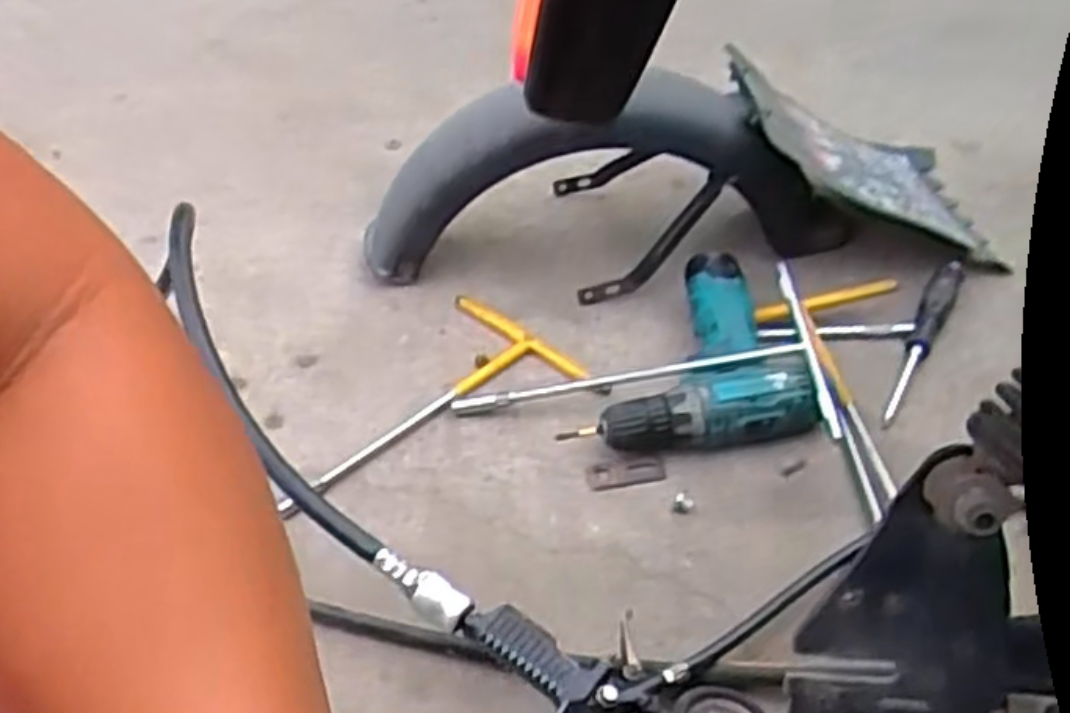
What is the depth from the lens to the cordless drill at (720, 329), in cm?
87.2
